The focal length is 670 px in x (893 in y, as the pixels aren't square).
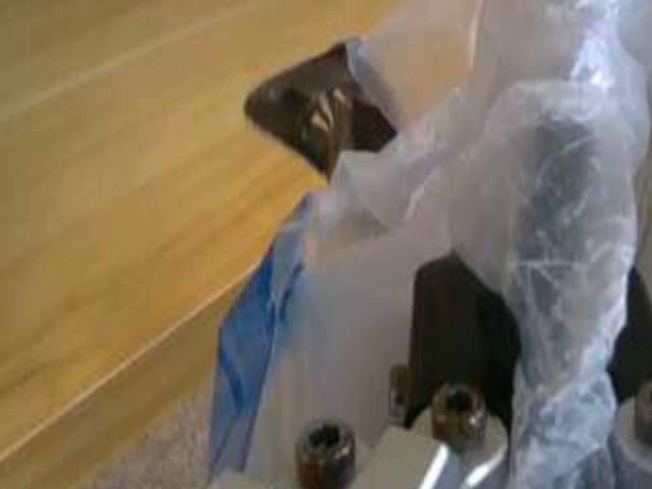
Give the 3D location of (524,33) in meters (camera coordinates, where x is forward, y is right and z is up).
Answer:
(0.128, 0.039, 0.031)

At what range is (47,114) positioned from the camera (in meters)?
0.399

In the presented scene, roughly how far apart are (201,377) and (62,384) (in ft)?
0.315

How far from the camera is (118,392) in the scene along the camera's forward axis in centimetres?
36.7

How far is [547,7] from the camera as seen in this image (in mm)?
125

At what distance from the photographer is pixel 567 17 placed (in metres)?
0.122

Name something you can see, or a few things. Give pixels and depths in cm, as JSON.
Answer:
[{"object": "crinkled plastic bag", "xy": [539, 116], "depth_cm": 11.6}]

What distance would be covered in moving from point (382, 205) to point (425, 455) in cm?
7.7

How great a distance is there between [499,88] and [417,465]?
69 millimetres

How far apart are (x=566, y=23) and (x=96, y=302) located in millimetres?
295

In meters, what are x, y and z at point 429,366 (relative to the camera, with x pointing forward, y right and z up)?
(0.111, 0.018, -0.015)

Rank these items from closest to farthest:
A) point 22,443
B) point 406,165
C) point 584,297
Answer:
1. point 584,297
2. point 406,165
3. point 22,443

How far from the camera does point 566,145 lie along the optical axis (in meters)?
0.112

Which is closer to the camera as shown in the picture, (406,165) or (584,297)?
(584,297)

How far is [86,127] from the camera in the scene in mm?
406

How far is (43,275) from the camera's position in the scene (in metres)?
0.364

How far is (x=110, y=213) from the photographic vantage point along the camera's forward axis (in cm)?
38.8

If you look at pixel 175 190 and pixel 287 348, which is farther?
pixel 175 190
